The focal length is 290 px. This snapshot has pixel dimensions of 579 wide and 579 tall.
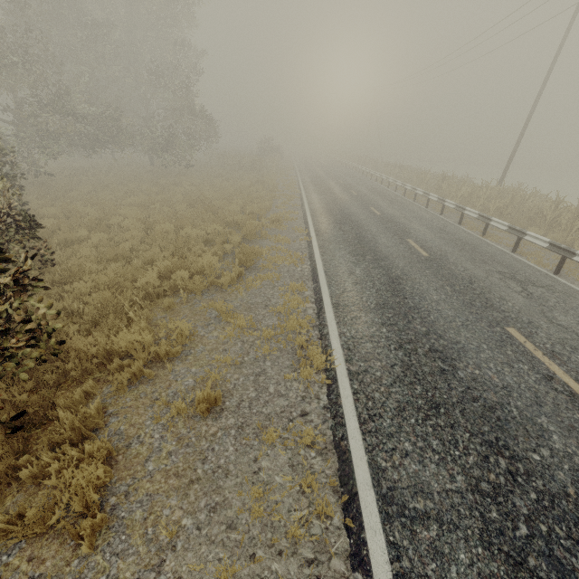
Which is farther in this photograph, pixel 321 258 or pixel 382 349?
pixel 321 258

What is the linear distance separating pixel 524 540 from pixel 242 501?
2.78 m

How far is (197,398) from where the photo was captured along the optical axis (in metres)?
4.05

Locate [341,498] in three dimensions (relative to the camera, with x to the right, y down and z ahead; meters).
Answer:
(0.57, 2.29, 3.19)

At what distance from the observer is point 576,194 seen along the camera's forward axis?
112ft

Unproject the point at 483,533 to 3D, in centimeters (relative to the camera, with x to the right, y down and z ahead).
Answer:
(188, 236, 281)

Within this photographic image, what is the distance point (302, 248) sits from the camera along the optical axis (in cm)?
1043

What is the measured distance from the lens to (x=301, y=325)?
6.04 meters

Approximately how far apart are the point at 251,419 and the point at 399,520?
206 cm

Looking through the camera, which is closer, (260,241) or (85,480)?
(85,480)

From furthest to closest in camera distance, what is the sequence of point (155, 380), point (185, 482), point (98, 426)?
point (155, 380)
point (98, 426)
point (185, 482)

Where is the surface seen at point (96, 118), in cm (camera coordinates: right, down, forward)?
(-1284, -1134, 1925)

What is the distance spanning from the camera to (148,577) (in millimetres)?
2574

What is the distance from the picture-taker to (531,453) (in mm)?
3523

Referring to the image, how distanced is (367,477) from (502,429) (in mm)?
2017

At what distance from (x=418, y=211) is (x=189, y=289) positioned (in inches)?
554

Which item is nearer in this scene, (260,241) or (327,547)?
(327,547)

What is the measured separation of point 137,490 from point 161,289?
15.3 feet

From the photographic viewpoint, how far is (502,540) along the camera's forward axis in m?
2.76

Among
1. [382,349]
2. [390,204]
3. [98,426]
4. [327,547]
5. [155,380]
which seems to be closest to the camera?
[327,547]

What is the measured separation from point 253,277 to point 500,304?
20.3 ft

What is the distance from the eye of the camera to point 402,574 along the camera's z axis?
2.55 m
